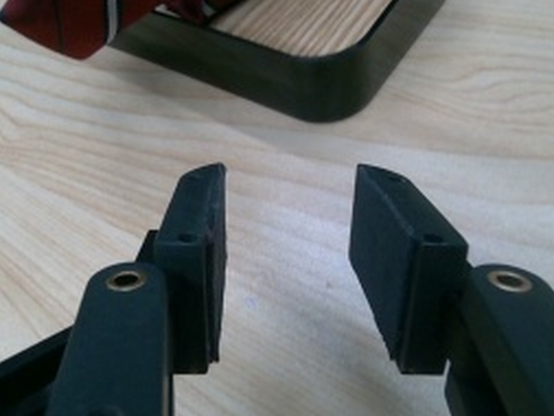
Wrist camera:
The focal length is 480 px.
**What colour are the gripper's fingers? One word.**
Black

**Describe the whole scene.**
Two gripper jaws reach in from the bottom of the view, held apart over a pale wood-grain surface. Behind them is the rounded corner of a dark-rimmed tray with a striped, wood-like base. A red item with dark and pale stripes lies partly in view at the top left.

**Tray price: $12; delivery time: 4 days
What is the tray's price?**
The tray's price is $12.

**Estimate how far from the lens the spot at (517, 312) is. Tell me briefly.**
I'd say 65mm.

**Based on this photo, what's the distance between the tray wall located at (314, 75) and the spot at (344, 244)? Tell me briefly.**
The distance is about 52mm.

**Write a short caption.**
An open robot gripper is poised over a light wood-grain table near a dark-rimmed tray.

